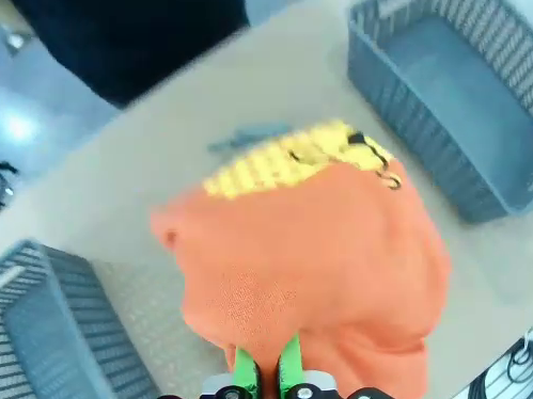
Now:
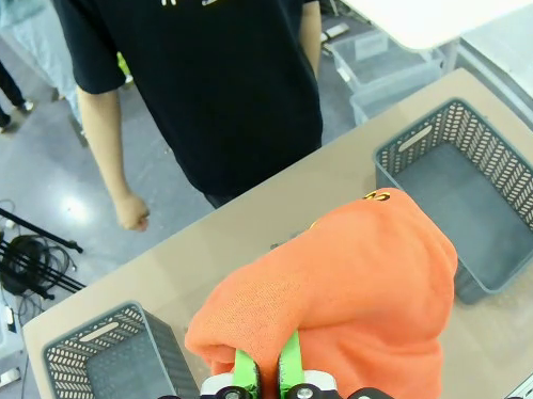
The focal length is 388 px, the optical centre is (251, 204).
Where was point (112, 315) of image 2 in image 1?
[10, 257]
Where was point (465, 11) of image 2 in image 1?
out of view
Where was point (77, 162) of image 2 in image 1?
[7, 74]
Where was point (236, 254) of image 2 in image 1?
[165, 160]
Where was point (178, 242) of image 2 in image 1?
[92, 151]
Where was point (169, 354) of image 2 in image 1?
[83, 305]
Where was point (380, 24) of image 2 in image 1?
out of view
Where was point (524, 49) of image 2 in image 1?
out of view
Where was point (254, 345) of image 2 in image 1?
moved
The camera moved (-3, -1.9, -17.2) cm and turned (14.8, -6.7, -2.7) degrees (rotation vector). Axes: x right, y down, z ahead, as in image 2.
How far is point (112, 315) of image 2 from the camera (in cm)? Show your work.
Same point in image 1: (10, 257)
Lens distortion: too large to triangulate
Depth ≈ 58.5 cm
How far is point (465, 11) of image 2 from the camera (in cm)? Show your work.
Same point in image 1: out of view, so can't triangulate
Depth ≈ 86.8 cm
